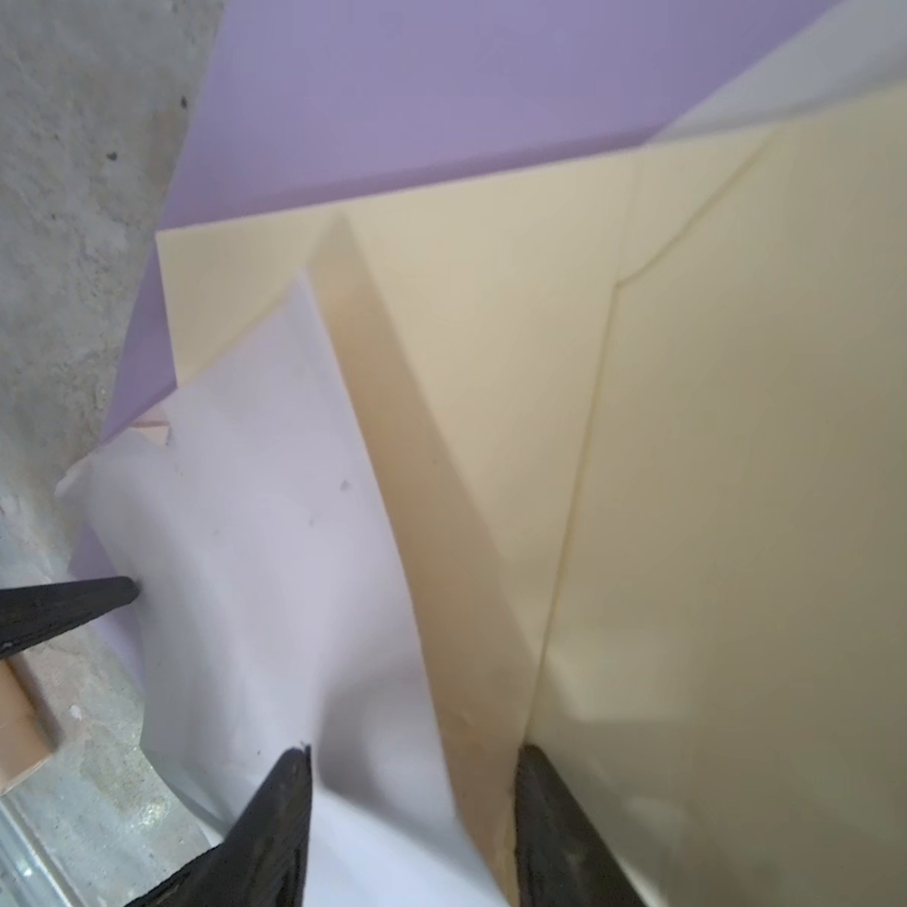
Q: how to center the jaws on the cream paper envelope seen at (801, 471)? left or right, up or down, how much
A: 49 millimeters right, 62 millimeters up
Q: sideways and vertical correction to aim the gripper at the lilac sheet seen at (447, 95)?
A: 8 millimeters right, 102 millimeters up
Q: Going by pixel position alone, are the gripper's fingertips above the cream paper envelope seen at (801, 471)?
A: no
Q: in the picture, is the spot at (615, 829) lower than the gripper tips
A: yes
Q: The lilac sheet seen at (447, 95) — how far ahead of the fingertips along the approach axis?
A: approximately 29 millimeters
